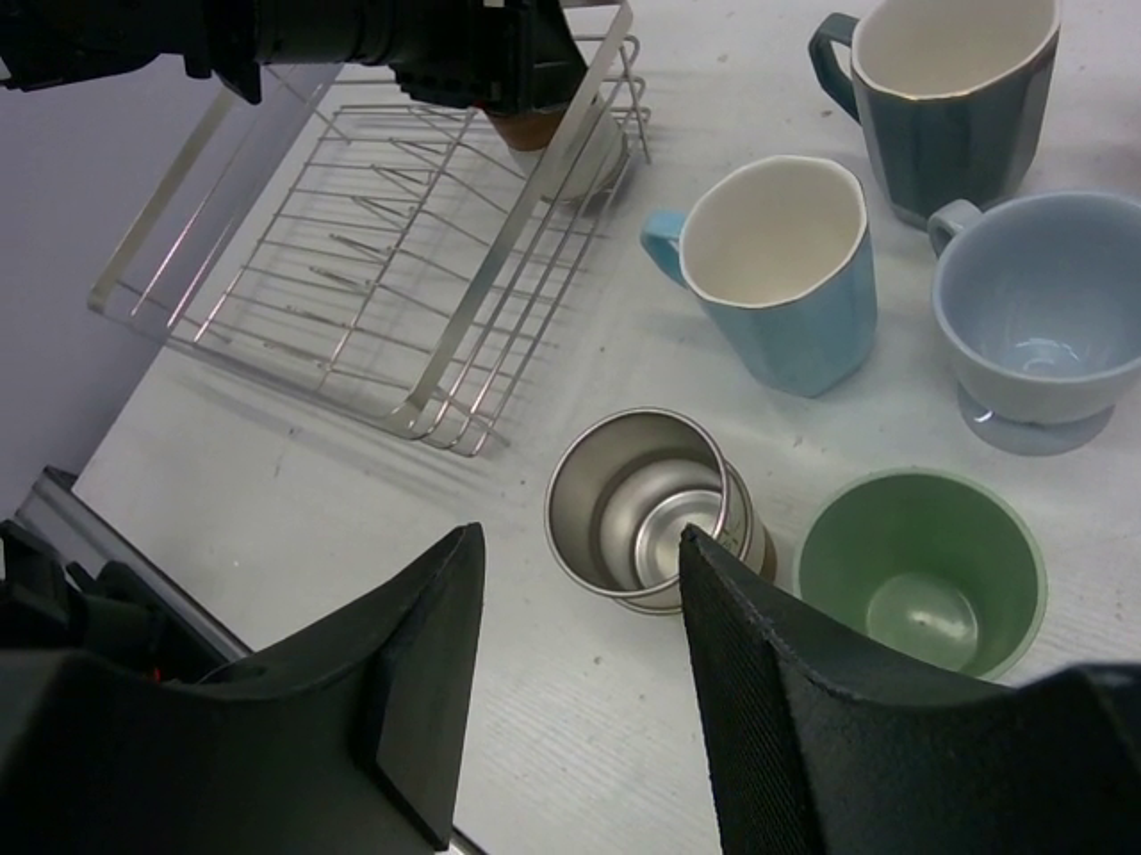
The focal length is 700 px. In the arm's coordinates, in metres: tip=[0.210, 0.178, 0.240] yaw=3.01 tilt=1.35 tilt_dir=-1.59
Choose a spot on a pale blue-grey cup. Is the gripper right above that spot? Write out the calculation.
Pale blue-grey cup: at (771, 248)
Where the gripper would land: (792, 664)
Gap right in the image ≈ 0.029 m, after correcting for the viewing angle (in raw pixels, the point is left of the landing spot)
Gap up in the image ≈ 0.178 m
Image right, in the arm's axes = (cos(yaw), sin(yaw)) = (cos(3.01), sin(3.01)) = (-0.991, 0.131)
Image up, in the arm's axes = (-sin(yaw), cos(yaw)) = (-0.131, -0.991)
Move = gap right × image right + gap up × image up = 0.029 × (-0.991, 0.131) + 0.178 × (-0.131, -0.991) = (-0.052, -0.173) m
New position = tip + move = (0.210, 0.178) + (-0.052, -0.173) = (0.158, 0.005) m
Length of the move = √((-0.052)² + (-0.173)²) = 0.181 m
Lined up (within 0.02 m)? 0.181 ≥ 0.02, so no
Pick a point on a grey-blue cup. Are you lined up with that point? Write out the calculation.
Grey-blue cup: at (1036, 298)
Where the gripper would land: (792, 664)
Gap right in the image ≈ 0.133 m
Gap up in the image ≈ 0.139 m
Image right, in the arm's axes = (cos(yaw), sin(yaw)) = (cos(3.01), sin(3.01)) = (-0.991, 0.131)
Image up, in the arm's axes = (-sin(yaw), cos(yaw)) = (-0.131, -0.991)
Move = gap right × image right + gap up × image up = 0.133 × (-0.991, 0.131) + 0.139 × (-0.131, -0.991) = (-0.150, -0.120) m
New position = tip + move = (0.210, 0.178) + (-0.150, -0.120) = (0.060, 0.058) m
Length of the move = √((-0.150)² + (-0.120)²) = 0.192 m
Lined up (within 0.02 m)? 0.192 ≥ 0.02, so no
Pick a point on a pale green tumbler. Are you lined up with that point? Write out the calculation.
Pale green tumbler: at (917, 556)
Where the gripper would land: (792, 664)
Gap right in the image ≈ 0.064 m
Gap up in the image ≈ 0.037 m
Image right, in the arm's axes = (cos(yaw), sin(yaw)) = (cos(3.01), sin(3.01)) = (-0.991, 0.131)
Image up, in the arm's axes = (-sin(yaw), cos(yaw)) = (-0.131, -0.991)
Move = gap right × image right + gap up × image up = 0.064 × (-0.991, 0.131) + 0.037 × (-0.131, -0.991) = (-0.068, -0.028) m
New position = tip + move = (0.210, 0.178) + (-0.068, -0.028) = (0.142, 0.150) m
Length of the move = √((-0.068)² + (-0.028)²) = 0.074 m
Lined up (within 0.02 m)? 0.074 ≥ 0.02, so no
